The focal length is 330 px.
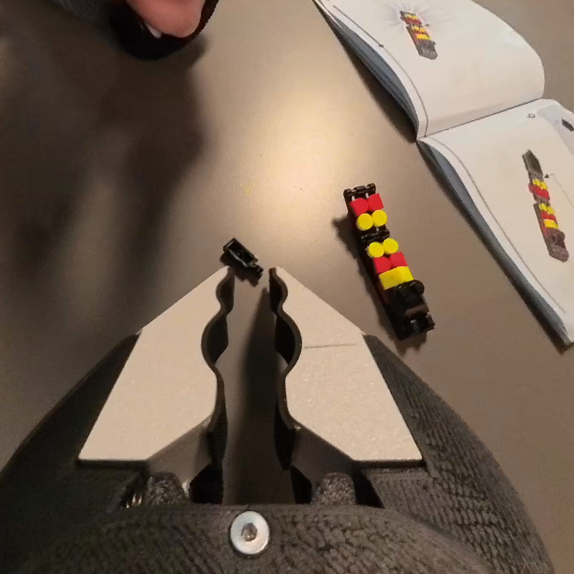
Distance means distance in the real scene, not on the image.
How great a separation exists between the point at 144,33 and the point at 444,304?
21.4cm

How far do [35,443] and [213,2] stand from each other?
0.763 ft

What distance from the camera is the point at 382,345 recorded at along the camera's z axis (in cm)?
9.5

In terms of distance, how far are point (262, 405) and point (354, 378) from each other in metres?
0.070

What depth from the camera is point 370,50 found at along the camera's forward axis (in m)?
0.219

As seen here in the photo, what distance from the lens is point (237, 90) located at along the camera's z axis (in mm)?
202

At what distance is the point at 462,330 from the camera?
6.84 inches

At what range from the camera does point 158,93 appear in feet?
0.622

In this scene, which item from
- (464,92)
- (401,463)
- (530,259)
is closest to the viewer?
(401,463)

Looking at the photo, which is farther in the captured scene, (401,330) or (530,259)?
(530,259)

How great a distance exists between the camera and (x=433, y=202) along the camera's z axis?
0.655 ft

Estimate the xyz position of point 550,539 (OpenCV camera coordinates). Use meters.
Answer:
(0.108, 0.105, 0.146)

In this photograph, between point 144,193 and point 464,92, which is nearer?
point 144,193

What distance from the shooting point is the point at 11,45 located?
18.1cm

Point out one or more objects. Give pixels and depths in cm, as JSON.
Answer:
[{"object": "smooth grey-brown table", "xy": [70, 161], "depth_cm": 16.4}, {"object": "open instruction booklet", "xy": [480, 83], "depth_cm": 22.5}, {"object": "partly built lego strip", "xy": [387, 260], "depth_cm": 16.8}]

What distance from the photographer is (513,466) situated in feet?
0.507

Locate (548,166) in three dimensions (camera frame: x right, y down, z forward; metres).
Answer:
(0.150, -0.070, 0.216)

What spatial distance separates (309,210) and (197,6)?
0.392 feet
